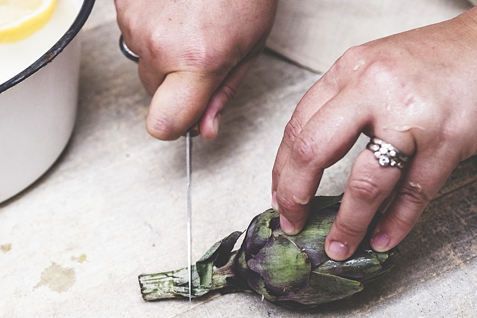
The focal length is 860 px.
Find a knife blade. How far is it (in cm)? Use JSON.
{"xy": [189, 136], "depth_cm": 52.2}
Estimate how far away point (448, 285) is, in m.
0.479
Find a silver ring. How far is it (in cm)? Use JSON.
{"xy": [387, 153], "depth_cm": 39.9}
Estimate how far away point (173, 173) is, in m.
0.549
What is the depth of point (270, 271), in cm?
43.7
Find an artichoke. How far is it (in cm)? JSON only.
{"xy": [278, 264], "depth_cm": 43.5}
